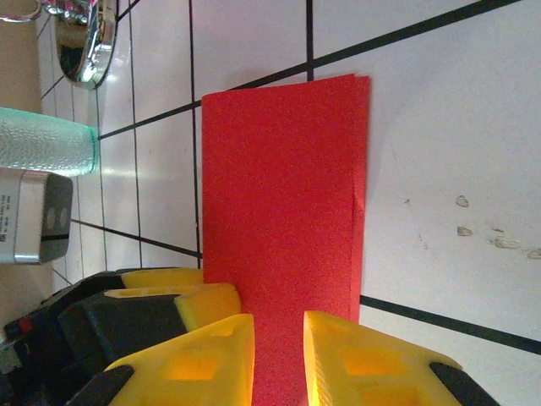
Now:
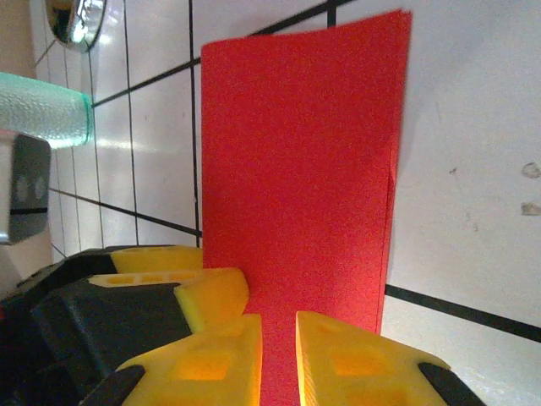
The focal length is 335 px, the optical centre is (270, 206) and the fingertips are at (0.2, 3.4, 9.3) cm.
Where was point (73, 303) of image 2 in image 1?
[92, 310]
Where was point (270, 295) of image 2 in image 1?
[259, 305]
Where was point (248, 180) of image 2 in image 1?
[241, 208]
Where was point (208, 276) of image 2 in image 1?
[205, 288]
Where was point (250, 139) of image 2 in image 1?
[243, 173]
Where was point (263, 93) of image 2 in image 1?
[253, 135]
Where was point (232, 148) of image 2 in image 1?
[228, 181]
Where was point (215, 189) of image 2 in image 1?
[214, 216]
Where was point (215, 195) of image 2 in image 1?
[213, 221]
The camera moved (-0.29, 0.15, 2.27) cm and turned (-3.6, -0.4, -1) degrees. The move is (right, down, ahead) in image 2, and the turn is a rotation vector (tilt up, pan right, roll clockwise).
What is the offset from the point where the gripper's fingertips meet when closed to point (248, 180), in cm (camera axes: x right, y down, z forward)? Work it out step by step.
Match in image 1: (241, 208)
Lens distortion: small
Corrected for the turn = (241, 208) rotated by (3.6, 0.4, 1) degrees = (243, 186)
Disparity in y = 186 - 180 = 6 px, too small to triangulate
Estimated depth: about 14.9 cm
Right of the camera = (x - centre x) * depth / focal length = (248 - 270) * 14.9 / 335 = -1.0 cm
Down from the camera = (y - centre y) * depth / focal length = (180 - 206) * 14.9 / 335 = -1.2 cm
Offset = (right, down, depth) - fingertips = (-1.0, -1.2, 14.9) - (0.2, 3.4, 9.3) = (-1.2, -4.6, 5.6) cm
Would closing now pinch that exact spot? no
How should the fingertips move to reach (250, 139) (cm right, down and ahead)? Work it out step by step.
Match in image 1: (243, 173)
Lens distortion: small, but the shift is too small to rely on once the turn is undone
Estimated depth: about 14.6 cm
Right of the camera = (x - centre x) * depth / focal length = (250 - 270) * 14.6 / 335 = -0.9 cm
Down from the camera = (y - centre y) * depth / focal length = (139 - 206) * 14.6 / 335 = -2.9 cm
Offset = (right, down, depth) - fingertips = (-0.9, -2.9, 14.6) - (0.2, 3.4, 9.3) = (-1.1, -6.3, 5.3) cm
Would closing now pinch that exact spot? no
